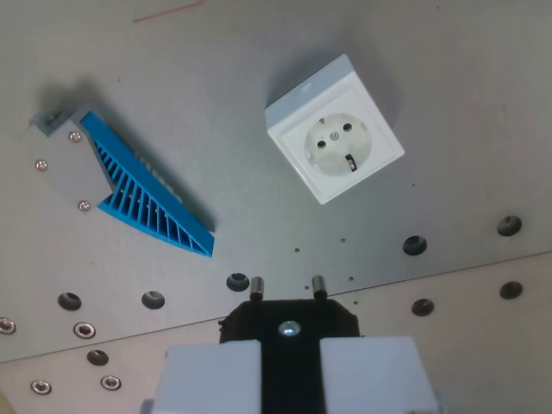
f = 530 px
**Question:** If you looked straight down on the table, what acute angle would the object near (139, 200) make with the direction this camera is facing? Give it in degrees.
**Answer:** 41

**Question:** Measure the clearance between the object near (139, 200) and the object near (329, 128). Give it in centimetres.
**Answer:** 8.4

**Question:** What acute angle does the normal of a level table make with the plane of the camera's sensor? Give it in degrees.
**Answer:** 63

